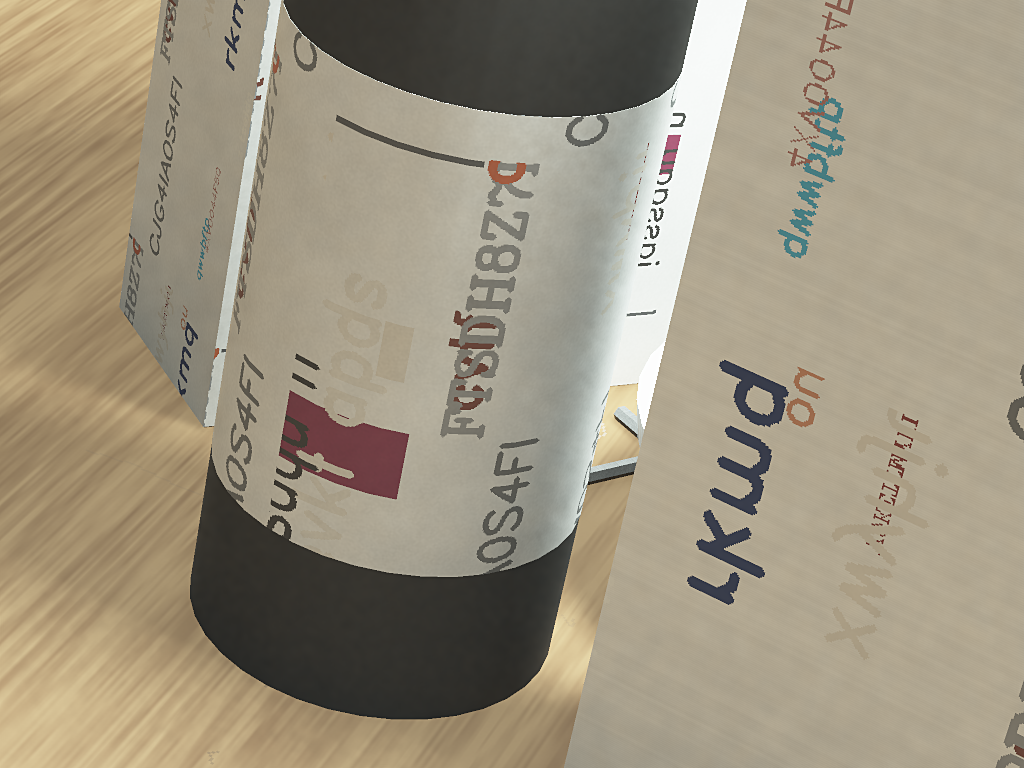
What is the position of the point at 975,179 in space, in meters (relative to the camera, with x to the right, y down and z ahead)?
(0.087, -0.038, 0.586)

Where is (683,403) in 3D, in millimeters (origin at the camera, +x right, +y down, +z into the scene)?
(35, 4, 639)

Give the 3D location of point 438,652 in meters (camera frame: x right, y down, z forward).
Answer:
(-0.017, 0.061, 0.709)

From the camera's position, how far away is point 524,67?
0.635 meters

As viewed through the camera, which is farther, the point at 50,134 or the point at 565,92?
the point at 50,134

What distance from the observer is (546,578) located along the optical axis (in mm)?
720

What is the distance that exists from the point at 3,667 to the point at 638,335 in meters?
0.229

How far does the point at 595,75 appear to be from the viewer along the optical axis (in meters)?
0.641

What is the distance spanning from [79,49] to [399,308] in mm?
360

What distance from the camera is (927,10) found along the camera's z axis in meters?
0.579

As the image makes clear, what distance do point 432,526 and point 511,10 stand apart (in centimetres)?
12.4

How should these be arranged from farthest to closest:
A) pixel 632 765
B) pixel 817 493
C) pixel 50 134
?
pixel 50 134, pixel 632 765, pixel 817 493

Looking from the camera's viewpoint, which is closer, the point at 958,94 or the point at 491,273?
the point at 958,94

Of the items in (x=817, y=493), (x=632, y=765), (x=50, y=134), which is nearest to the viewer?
(x=817, y=493)

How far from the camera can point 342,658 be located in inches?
27.88

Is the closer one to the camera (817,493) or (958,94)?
(958,94)

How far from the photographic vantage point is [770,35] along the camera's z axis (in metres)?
0.598

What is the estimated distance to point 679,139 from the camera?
831 mm

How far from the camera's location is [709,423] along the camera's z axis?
63.7 centimetres

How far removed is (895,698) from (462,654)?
117 millimetres

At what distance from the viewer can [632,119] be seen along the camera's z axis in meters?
0.656

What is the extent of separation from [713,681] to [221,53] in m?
0.219

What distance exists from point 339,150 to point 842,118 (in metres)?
0.115
